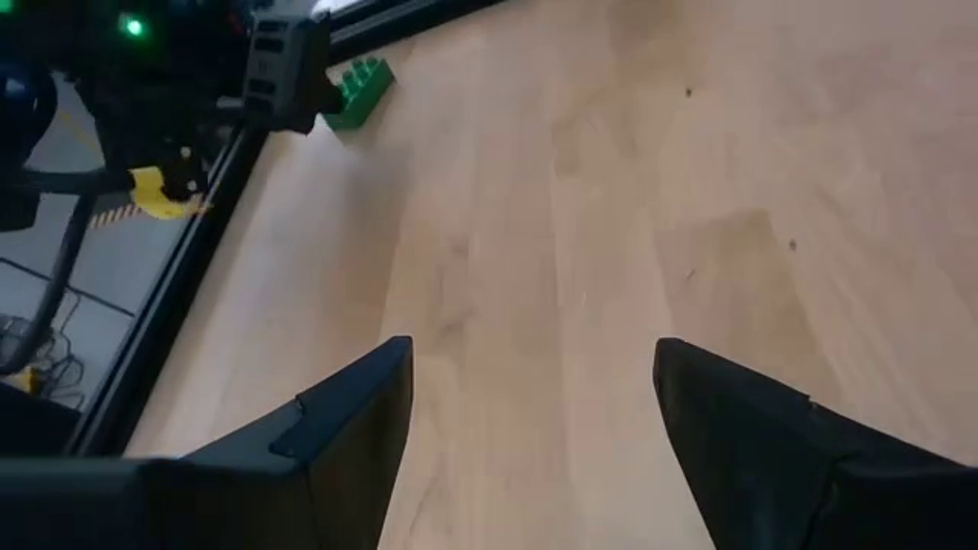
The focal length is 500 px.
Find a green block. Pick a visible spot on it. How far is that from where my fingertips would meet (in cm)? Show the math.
Where the fingertips would meet: at (538, 366), depth ≈ 11.0 cm
Green block: at (369, 78), depth ≈ 38.8 cm
Ahead = object depth - fingertip depth = 38.8 - 11.0 = 27.8 cm
Right of the fingertips ≈ -10.7 cm
Down from the fingertips ≈ -17.7 cm
Distance = sqrt(ahead^2 + right^2 + down^2) = sqrt(27.8^2 + (-10.7)^2 + (-17.7)^2) = 34.6 cm
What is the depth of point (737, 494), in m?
0.08
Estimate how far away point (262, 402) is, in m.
0.26
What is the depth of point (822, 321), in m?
0.18
